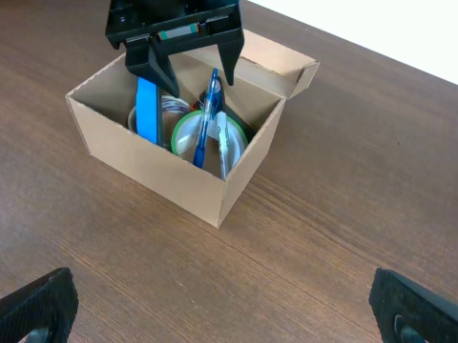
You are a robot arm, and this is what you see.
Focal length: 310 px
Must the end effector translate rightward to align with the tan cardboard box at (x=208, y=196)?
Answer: No
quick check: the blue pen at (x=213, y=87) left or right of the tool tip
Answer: Relative to the gripper, the blue pen at (x=213, y=87) is on the left.
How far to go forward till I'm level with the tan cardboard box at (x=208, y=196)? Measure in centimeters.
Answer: Projected onto the approach axis, the distance from the fingertips to the tan cardboard box at (x=208, y=196) comes to 20.0 cm.
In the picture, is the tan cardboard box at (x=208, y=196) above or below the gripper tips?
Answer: The tan cardboard box at (x=208, y=196) appears above the gripper tips in the picture.
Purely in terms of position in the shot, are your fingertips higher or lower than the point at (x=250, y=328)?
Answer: The fingertips are higher in the shot.
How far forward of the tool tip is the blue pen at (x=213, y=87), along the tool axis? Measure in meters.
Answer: The forward distance from the fingertips along the tool axis to the blue pen at (x=213, y=87) is 0.290 m.
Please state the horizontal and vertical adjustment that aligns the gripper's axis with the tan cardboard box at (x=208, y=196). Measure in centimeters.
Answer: The alignment correction needed for the tan cardboard box at (x=208, y=196) in the gripper's frame is 1.9 cm to the left and 8.2 cm down.
